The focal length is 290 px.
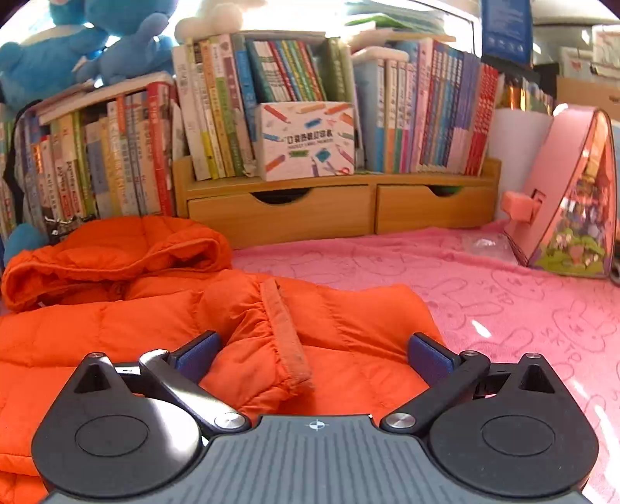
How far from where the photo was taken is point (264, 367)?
103mm

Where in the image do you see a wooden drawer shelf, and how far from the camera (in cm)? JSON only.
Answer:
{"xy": [310, 209], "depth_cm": 35.6}

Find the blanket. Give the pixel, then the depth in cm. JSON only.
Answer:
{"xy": [504, 310], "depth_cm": 24.5}

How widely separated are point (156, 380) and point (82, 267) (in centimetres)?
19.2

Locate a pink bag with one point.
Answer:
(570,202)

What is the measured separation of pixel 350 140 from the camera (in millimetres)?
339

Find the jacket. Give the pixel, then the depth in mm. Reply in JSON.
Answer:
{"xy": [97, 322], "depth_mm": 131}

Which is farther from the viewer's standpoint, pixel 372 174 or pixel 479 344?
pixel 372 174

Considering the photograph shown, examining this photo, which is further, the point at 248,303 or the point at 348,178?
the point at 348,178

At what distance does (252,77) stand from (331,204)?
215mm

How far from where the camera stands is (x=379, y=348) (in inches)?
5.46

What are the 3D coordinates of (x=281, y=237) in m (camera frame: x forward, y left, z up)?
(0.358, 0.045, 0.036)

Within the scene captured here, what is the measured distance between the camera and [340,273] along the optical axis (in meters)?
0.314

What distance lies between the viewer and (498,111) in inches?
14.83

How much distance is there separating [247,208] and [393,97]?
0.810 feet

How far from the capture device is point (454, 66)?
351 mm

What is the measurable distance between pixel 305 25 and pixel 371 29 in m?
0.101

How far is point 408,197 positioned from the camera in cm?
38.0

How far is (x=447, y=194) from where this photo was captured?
1.333ft

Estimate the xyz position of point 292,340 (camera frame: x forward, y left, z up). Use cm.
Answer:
(11.8, 1.0, -3.1)

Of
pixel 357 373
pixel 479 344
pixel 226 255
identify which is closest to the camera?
pixel 357 373
